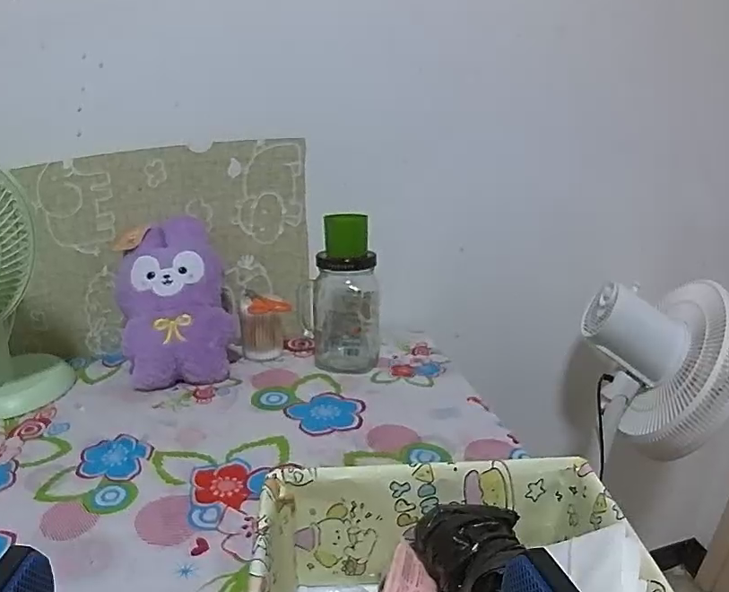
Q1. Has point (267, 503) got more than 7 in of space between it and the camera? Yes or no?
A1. yes

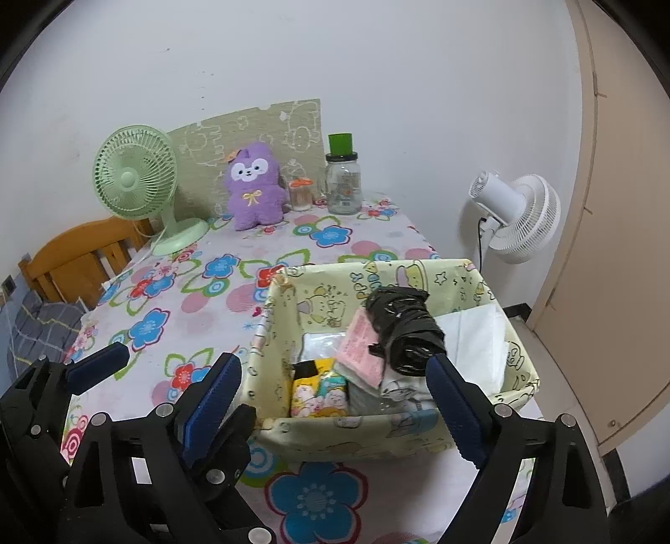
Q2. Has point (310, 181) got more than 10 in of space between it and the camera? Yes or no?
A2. yes

